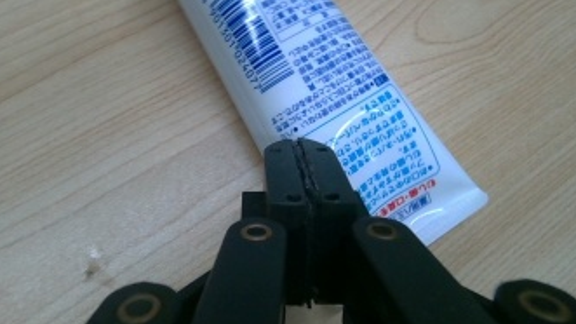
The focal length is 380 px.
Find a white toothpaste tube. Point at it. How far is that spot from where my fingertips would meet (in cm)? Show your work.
Where the fingertips would meet: at (288, 175), depth ≈ 11.4 cm
White toothpaste tube: at (314, 89), depth ≈ 11.5 cm
Ahead = object depth - fingertip depth = 11.5 - 11.4 = 0.1 cm
Right of the fingertips ≈ 0.8 cm
Down from the fingertips ≈ -2.6 cm
Straight-line distance = √(ahead² + right² + down²) = √(0.1² + 0.8² + (-2.6)²) = 2.7 cm
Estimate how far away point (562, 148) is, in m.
0.140
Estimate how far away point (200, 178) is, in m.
0.124
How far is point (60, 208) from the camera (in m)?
0.117
